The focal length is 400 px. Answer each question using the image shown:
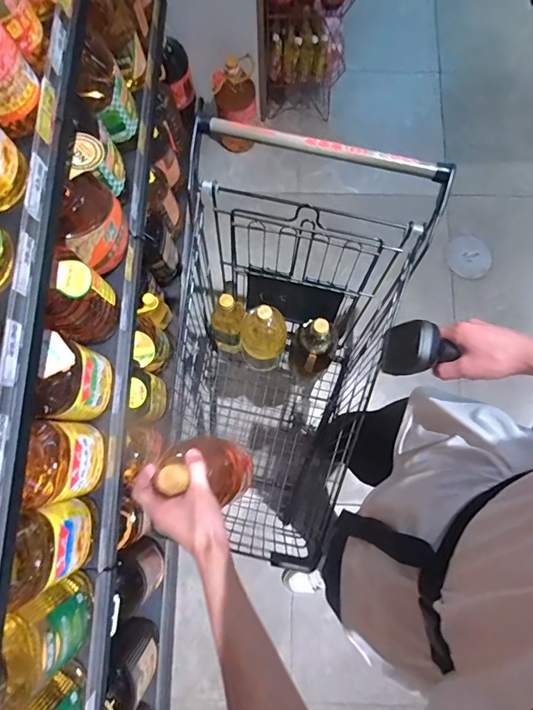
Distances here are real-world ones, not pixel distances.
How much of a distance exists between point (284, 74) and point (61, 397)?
136.5 cm

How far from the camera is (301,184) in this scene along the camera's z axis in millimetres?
1592

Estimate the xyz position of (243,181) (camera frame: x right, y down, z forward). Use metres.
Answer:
(-0.089, -0.679, 1.583)

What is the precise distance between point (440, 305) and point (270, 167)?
0.83 metres

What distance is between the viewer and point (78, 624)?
0.79 meters

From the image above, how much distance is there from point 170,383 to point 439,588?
3.410 ft

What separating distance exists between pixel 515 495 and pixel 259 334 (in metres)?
0.61

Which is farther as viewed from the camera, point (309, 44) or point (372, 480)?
point (309, 44)

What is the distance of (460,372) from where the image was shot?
0.49 metres

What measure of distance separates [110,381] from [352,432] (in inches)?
21.03

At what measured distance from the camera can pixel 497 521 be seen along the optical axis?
1.166 feet

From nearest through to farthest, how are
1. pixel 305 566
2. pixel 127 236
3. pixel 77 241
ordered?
pixel 305 566, pixel 77 241, pixel 127 236

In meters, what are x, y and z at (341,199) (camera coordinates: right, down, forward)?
(0.301, -0.624, 1.623)

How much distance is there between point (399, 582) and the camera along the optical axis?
1.463 feet

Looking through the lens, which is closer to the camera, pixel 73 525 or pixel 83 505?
pixel 73 525

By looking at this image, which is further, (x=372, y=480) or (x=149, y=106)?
(x=149, y=106)

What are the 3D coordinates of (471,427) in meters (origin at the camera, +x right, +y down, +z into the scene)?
(0.250, 0.089, 0.491)

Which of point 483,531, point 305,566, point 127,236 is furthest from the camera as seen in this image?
point 127,236

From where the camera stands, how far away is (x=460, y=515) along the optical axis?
16.70 inches

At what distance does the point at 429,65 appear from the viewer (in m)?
1.71

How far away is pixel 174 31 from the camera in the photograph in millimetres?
1270

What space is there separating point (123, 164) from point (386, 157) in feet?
2.14

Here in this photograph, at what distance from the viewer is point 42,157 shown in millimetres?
626
